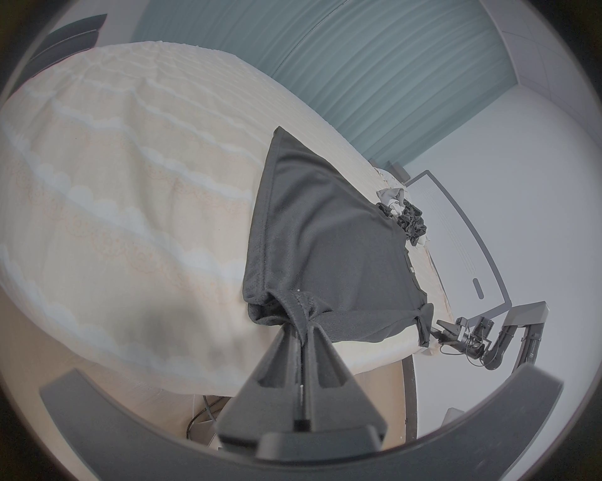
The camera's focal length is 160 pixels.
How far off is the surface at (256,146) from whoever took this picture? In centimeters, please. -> The camera is 22.7 cm from the surface at (256,146).
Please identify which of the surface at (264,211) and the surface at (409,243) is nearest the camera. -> The surface at (264,211), I think.
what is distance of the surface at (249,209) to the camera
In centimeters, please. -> 15.6 cm from the camera.
